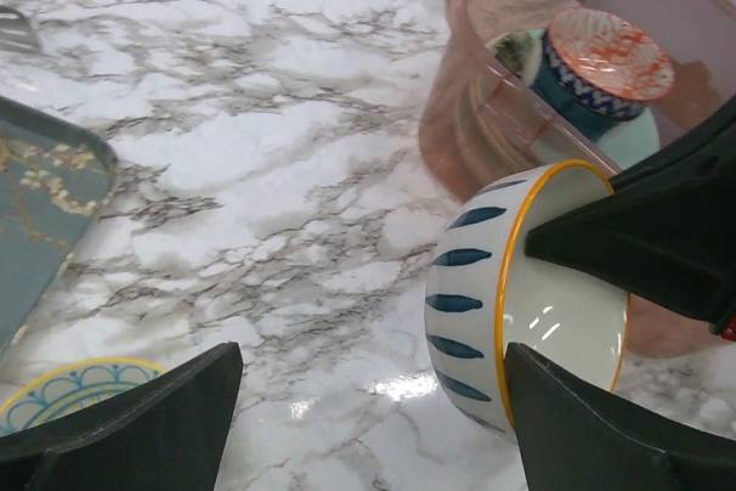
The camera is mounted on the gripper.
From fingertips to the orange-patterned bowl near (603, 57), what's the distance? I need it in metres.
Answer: 0.444
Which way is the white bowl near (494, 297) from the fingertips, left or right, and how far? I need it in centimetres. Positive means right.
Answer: 3.8
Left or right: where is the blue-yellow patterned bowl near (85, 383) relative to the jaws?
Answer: left
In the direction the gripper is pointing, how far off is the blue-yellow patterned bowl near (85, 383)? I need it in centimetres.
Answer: 6.2
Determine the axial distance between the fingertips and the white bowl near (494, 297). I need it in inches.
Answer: 0.5
